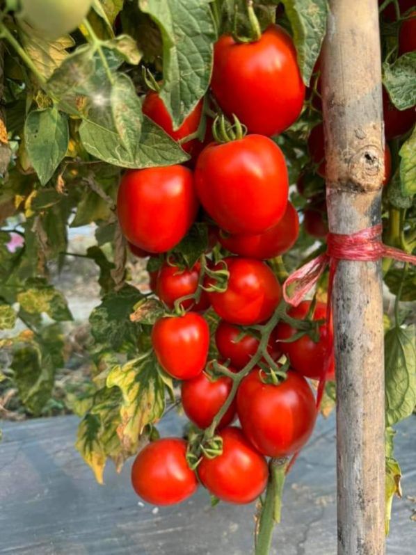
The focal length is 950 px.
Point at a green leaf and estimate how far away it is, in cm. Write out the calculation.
Location: (143, 149)
Edge pixels: (81, 135), (188, 156)
Size in the image = √((188 - 81)² + (156 - 135)²) = 109 px
Real size ≈ 6.7 cm
Distance = focal length · real size / size in the image = 950 · 6.7 / 109 = 58.4 cm
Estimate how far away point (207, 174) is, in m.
0.588
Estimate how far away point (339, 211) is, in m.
0.615
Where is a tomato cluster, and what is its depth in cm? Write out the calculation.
Location: (229, 282)
Edge pixels: (222, 498), (232, 39)
Size in the image = √((232 - 222)² + (498 - 39)²) = 459 px
Real size ≈ 32.1 cm
Distance = focal length · real size / size in the image = 950 · 32.1 / 459 = 66.4 cm
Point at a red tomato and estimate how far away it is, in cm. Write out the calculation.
Location: (259, 81)
Edge pixels: (229, 35), (280, 132)
Size in the image = √((280 - 229)² + (132 - 35)²) = 110 px
Real size ≈ 6.7 cm
Distance = focal length · real size / size in the image = 950 · 6.7 / 110 = 57.9 cm
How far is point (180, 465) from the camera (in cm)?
69.5
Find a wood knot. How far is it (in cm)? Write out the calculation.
Location: (366, 168)
Edge pixels: (366, 191), (367, 145)
Size in the image = √((367 - 366)² + (191 - 145)²) = 46 px
Real size ≈ 2.9 cm
Distance = focal length · real size / size in the image = 950 · 2.9 / 46 = 59.9 cm
